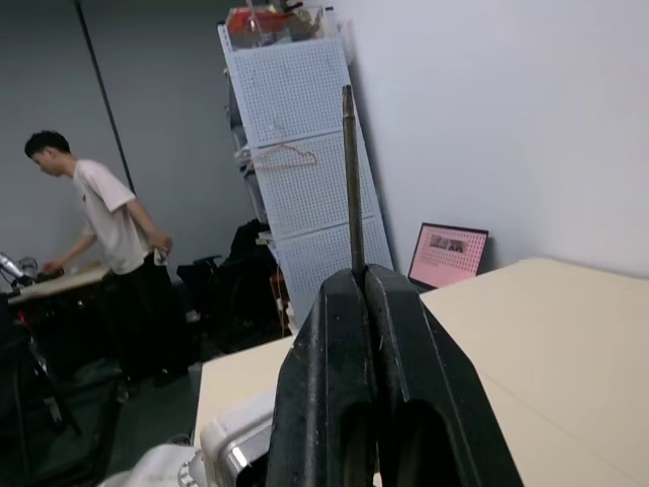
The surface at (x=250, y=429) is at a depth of 14.0 centimetres.
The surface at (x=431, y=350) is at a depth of 6.6 centimetres.
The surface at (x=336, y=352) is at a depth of 6.5 centimetres.
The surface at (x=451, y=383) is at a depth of 6.2 centimetres.
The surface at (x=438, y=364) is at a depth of 6.4 centimetres.
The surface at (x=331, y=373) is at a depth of 6.2 centimetres.
